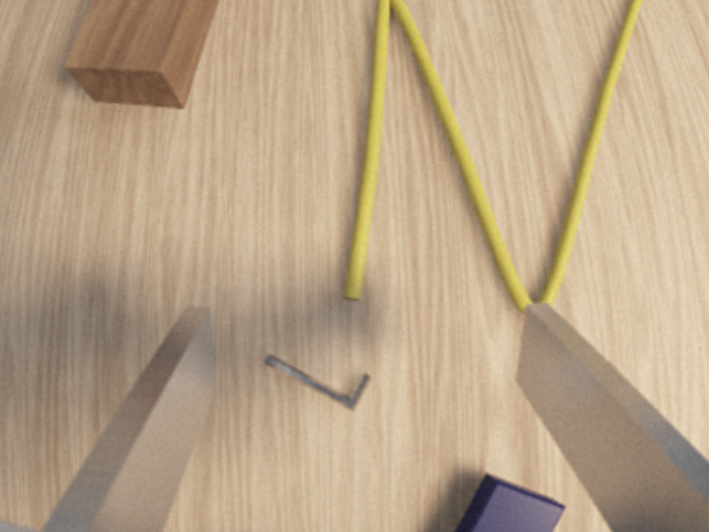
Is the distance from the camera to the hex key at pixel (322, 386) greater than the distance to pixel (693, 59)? nope
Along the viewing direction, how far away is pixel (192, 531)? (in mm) 156 millimeters or so.
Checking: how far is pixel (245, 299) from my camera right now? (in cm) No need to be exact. 17 centimeters.
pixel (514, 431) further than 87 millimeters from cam yep
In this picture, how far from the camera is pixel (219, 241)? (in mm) Estimated at 176 millimeters.
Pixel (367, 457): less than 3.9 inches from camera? nope
